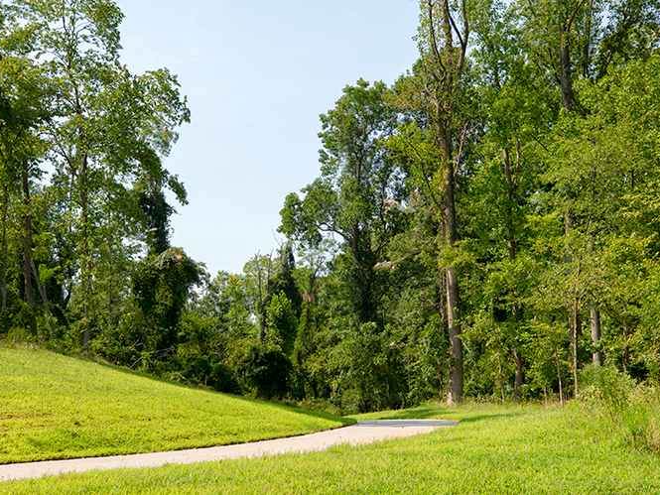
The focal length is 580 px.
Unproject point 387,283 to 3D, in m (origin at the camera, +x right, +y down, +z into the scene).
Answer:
(3.01, 1.86, 29.98)

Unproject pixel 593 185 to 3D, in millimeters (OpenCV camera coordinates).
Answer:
(7090, -1660, 15124)

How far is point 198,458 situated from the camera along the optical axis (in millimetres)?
8363

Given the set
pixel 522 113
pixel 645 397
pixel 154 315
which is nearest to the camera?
pixel 645 397

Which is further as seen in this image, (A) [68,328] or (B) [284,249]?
(B) [284,249]

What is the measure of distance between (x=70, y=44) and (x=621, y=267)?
69.9 feet

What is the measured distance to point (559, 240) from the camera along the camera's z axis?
15.9m

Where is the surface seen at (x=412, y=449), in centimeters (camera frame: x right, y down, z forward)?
(114, 280, 793)

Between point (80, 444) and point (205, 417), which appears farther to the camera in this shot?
point (205, 417)

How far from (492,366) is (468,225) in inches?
246

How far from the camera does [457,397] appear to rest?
20352 millimetres

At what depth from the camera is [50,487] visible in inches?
231

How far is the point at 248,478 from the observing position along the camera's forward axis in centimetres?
614

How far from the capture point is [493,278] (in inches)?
835

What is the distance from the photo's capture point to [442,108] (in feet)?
71.0

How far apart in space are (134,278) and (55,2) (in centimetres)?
1204

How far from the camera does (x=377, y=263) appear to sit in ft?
100

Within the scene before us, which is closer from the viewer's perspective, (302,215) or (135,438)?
(135,438)

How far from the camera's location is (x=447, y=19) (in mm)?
21845

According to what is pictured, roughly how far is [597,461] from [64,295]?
141 feet

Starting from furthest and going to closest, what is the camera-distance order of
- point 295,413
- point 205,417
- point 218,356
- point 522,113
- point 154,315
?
point 218,356 → point 154,315 → point 522,113 → point 295,413 → point 205,417

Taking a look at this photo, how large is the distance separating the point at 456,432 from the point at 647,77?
15.9 metres

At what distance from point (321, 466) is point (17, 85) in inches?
802
